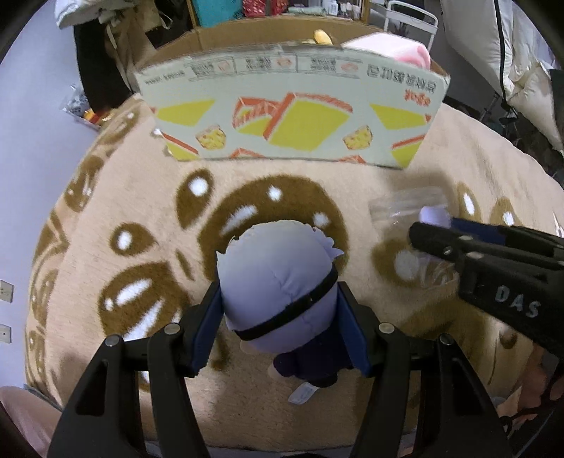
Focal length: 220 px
Operator: Does the camera see the plush doll at <276, 282> at a greater distance than the cardboard box at <292, 116>? Return a boolean.
Robot: false
Operator: Is the gap between the camera and the spot at pixel <170, 214> smaller than 10 inches? Return a boolean.
Robot: true
Operator: I'd like to know how much farther the spot at pixel <160, 314> is than the spot at pixel <158, 334> from where the camera is. Roughly is fine. Tell me briefly.
Robot: 3 inches farther.
Operator: which of the spot at pixel <210, 226> and the spot at pixel <353, 302> does the camera see from farther away
Answer in a sentence.
Robot: The spot at pixel <210, 226> is more distant.
Operator: Give an estimate of the distance between the plush doll at <276, 282> and the cardboard box at <292, 116>. Roughly is fine. Answer in a sentence.
Robot: It's about 5 inches.
Operator: Give me the range from the camera to the spot at pixel <434, 193>. Roughly is fine. Answer in a sentence.
Robot: That's 6 inches.
Operator: How far away does the spot at pixel <132, 305> sit from the point where this was shot? Roughly is fine. Answer in a sentence.
Robot: It's 6 inches away.
